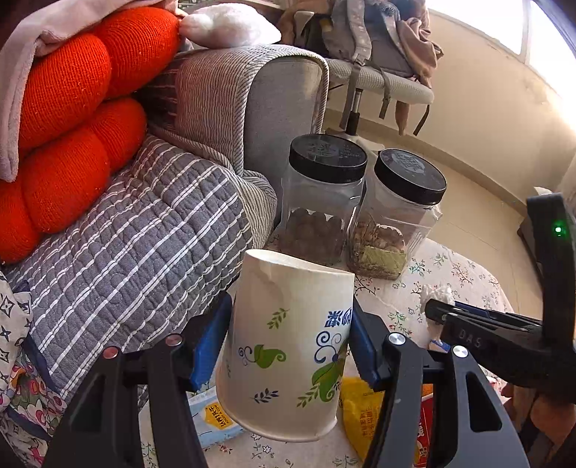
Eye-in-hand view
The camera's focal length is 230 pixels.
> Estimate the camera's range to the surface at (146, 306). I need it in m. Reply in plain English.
Close to 0.164 m.
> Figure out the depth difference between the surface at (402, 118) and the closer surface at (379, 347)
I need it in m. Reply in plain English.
The surface at (402, 118) is farther by 0.857 m.
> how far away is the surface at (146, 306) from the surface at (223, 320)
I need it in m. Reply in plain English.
That's roughly 0.116 m.
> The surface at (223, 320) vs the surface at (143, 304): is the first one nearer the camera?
yes
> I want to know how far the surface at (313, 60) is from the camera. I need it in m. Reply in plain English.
Depth: 0.254 m.
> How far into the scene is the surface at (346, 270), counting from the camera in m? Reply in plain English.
Its depth is about 0.321 m.
